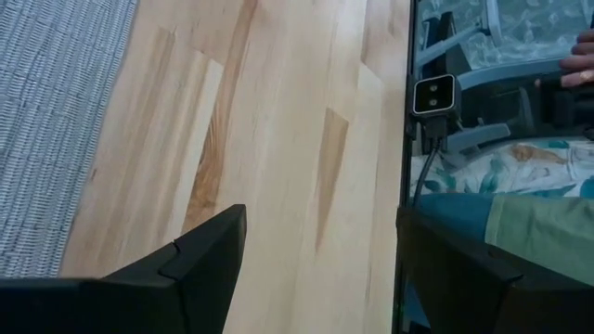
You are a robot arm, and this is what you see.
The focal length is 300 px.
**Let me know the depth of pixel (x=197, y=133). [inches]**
6.5 in

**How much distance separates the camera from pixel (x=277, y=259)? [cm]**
19.8 cm

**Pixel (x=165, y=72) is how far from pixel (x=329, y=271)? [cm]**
17.8 cm

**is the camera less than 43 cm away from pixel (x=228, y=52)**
Yes

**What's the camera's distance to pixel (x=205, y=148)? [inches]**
6.6 in

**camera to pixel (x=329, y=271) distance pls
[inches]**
9.2 in

